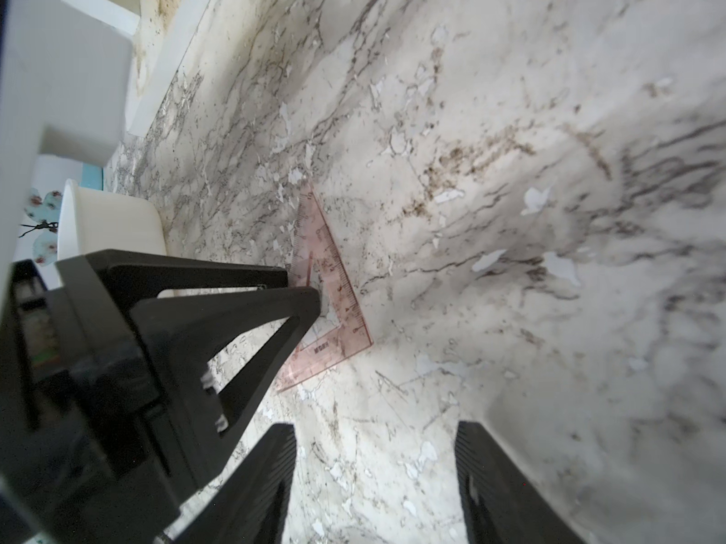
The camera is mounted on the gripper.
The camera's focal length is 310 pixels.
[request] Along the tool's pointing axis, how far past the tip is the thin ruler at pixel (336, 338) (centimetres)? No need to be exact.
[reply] about 6cm
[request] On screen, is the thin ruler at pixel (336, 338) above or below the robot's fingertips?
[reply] above
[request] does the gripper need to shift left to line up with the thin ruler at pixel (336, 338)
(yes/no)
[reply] yes
